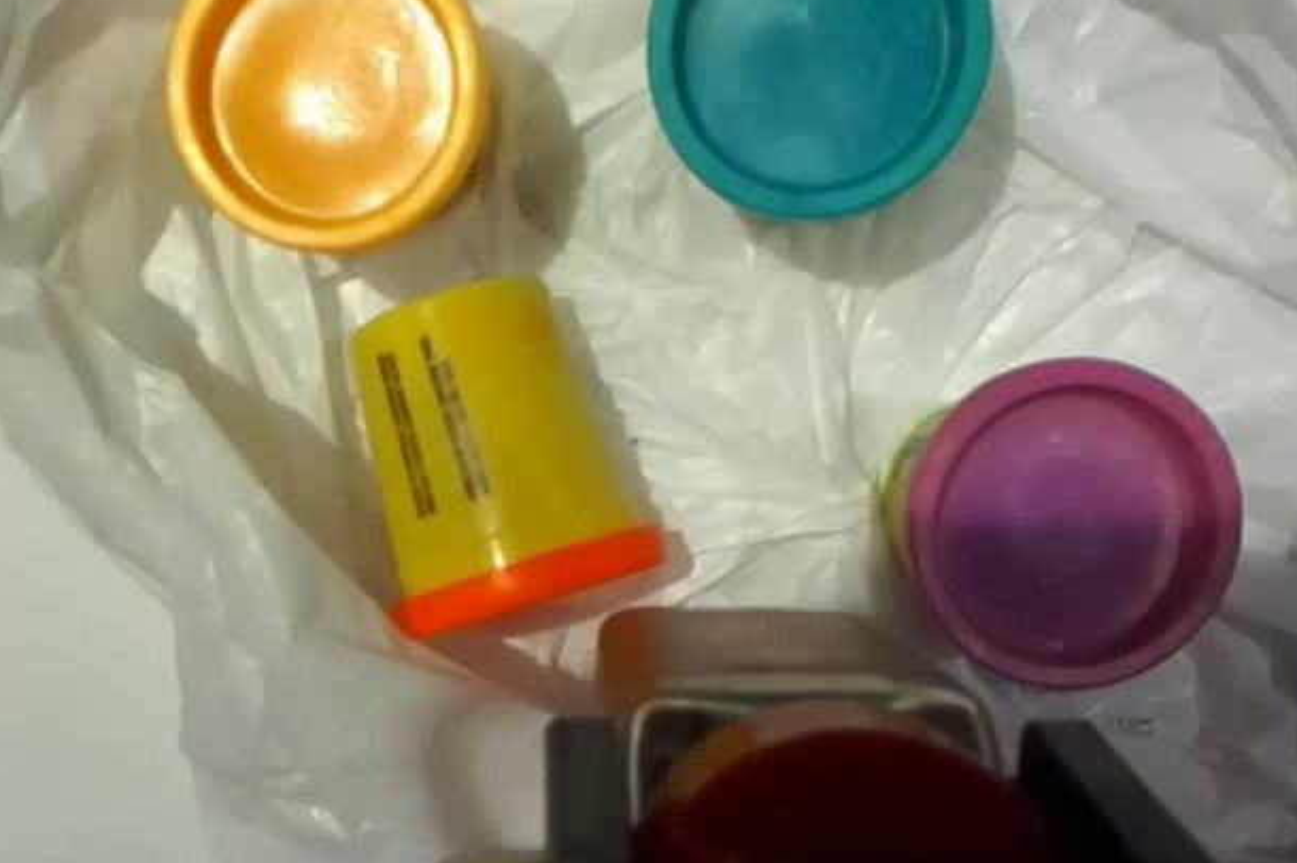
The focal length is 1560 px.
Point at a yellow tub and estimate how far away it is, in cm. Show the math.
Pixel: (504, 449)
Edge pixels: (377, 489), (612, 430)
Apparent size = √((612 - 377)² + (489 - 430)²) = 242 px
Actual size ≈ 4.2 cm
Distance = focal length × actual size / apparent size = 1560 × 4.2 / 242 = 27.1 cm
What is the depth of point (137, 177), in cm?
27.0
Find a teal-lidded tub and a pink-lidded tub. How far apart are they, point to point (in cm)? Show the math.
Teal-lidded tub: at (819, 41), depth ≈ 23.5 cm
Pink-lidded tub: at (1068, 521), depth ≈ 24.1 cm
Difference across the image ≈ 8.2 cm
Depth difference = 24.1 - 23.5 = 0.6 cm
Total distance = √(difference across the image² + depth difference²) = √(8.2² + 0.6²) = 8.2 cm
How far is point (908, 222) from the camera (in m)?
0.281
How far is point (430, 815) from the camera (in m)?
0.238
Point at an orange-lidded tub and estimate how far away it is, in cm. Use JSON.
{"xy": [324, 83], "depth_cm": 24.6}
